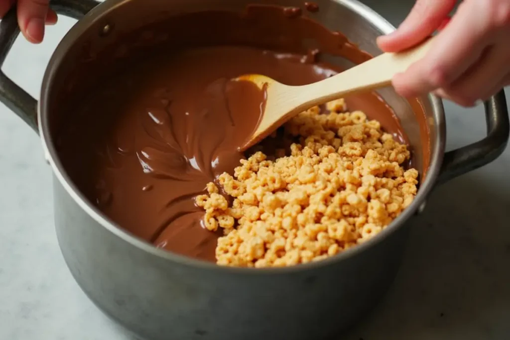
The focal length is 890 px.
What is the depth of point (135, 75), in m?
0.64
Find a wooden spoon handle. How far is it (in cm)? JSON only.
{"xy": [365, 75], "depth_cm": 54.0}
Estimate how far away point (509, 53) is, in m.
0.47
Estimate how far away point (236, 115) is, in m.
0.61
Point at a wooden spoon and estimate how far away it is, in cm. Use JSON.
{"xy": [326, 87], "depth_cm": 56.5}
